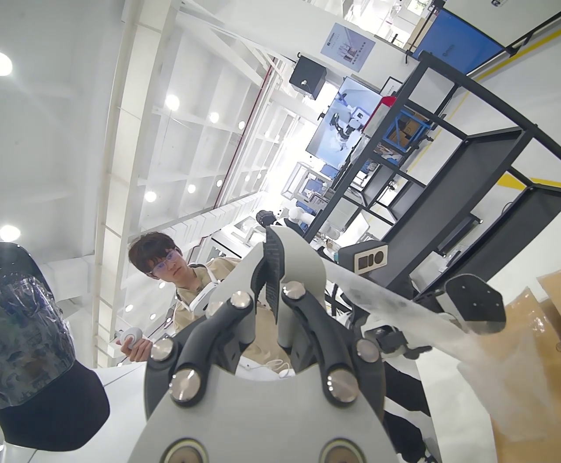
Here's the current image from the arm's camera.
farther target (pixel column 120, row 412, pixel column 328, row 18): Pixel column 328, row 18.
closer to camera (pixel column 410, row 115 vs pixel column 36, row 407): Pixel column 36, row 407.
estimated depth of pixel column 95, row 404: 30 cm.
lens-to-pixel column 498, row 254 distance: 79 cm.
